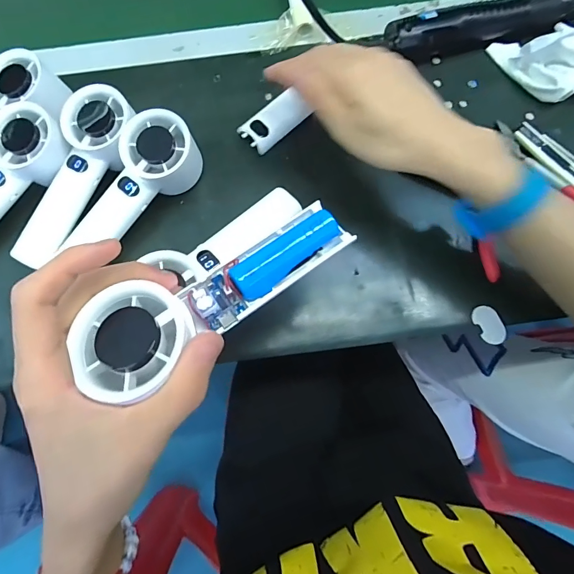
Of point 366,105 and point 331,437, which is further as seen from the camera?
point 331,437

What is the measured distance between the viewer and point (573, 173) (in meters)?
0.358

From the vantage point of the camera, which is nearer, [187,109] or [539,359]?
[187,109]

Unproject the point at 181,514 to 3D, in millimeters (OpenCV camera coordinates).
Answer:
(-222, 451, 845)

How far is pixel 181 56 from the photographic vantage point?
0.374 m

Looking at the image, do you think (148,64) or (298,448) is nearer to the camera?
(148,64)

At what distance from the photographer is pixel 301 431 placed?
489mm

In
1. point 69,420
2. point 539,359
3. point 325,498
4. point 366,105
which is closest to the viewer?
point 69,420

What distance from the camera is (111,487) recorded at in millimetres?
178

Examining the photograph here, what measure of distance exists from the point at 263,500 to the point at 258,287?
1.097 feet

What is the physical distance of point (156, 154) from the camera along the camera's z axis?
0.290 metres

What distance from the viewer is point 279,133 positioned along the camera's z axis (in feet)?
1.114

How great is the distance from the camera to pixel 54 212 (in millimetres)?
300

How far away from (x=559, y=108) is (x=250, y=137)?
29.4 cm

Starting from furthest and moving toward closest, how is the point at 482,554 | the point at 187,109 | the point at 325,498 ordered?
1. the point at 325,498
2. the point at 187,109
3. the point at 482,554

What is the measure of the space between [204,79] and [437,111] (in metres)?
0.237

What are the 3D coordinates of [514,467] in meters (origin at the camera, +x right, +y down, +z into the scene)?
(0.431, 0.337, 0.866)

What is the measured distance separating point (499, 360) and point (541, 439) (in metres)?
0.104

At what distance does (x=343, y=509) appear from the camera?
0.462m

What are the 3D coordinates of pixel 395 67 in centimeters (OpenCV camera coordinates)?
(7.0, -14.4, 24.5)

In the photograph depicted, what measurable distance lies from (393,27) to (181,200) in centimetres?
26.2

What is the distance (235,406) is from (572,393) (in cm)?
41.7

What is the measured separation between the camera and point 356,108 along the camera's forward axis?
0.815 feet
